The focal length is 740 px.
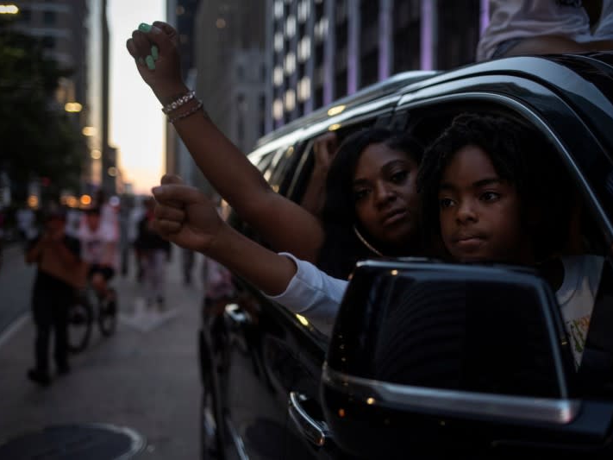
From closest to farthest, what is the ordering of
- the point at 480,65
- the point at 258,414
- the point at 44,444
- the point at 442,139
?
the point at 442,139 → the point at 480,65 → the point at 258,414 → the point at 44,444

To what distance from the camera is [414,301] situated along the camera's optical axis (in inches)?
39.6

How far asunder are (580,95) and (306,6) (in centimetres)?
5009

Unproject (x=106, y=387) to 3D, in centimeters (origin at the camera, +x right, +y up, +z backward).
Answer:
(-196, -154, -728)

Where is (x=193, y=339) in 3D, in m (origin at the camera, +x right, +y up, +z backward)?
(-1.53, -1.48, -10.06)

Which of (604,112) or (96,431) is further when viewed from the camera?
(96,431)

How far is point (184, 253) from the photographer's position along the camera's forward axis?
18406mm

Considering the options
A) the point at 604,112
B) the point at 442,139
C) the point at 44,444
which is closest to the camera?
the point at 604,112

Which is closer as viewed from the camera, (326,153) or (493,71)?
(493,71)

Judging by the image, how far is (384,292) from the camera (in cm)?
102

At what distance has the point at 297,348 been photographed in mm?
2157

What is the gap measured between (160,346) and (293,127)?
5.79 metres

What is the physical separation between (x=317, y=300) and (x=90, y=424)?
16.1 feet

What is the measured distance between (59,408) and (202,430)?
107 inches

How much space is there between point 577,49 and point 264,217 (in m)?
1.24

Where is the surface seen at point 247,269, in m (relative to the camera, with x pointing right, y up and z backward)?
(-0.12, -0.08, -1.56)

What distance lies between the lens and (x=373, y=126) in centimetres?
247

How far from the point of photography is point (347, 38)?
38.0m

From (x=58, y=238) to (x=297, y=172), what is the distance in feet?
17.3

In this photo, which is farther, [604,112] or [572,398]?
[604,112]

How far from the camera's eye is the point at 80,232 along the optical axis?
10.7 meters

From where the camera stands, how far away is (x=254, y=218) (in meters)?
2.21

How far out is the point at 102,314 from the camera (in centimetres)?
1013
